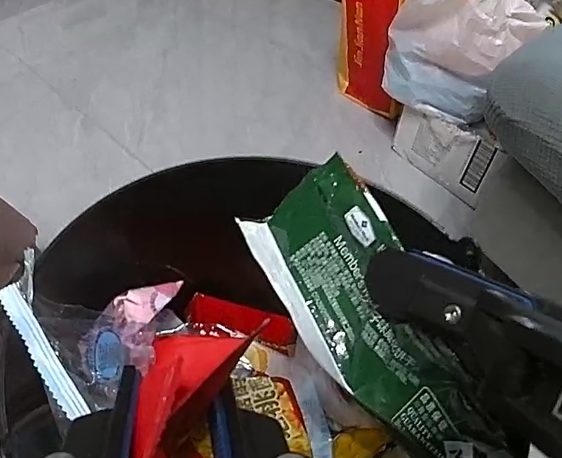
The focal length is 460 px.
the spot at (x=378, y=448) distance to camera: 19.6 centimetres
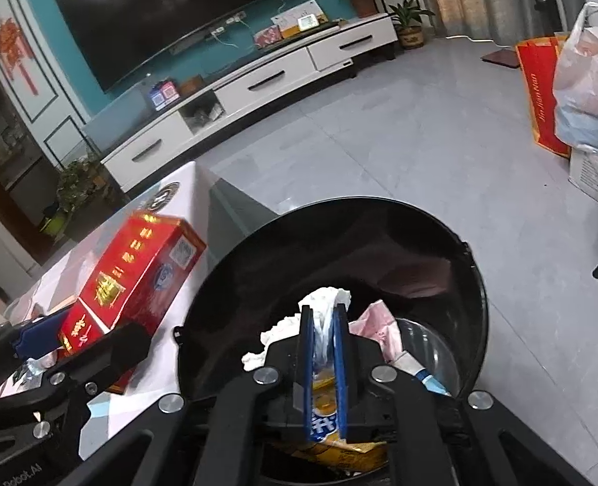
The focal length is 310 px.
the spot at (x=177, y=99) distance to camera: 160.6 centimetres
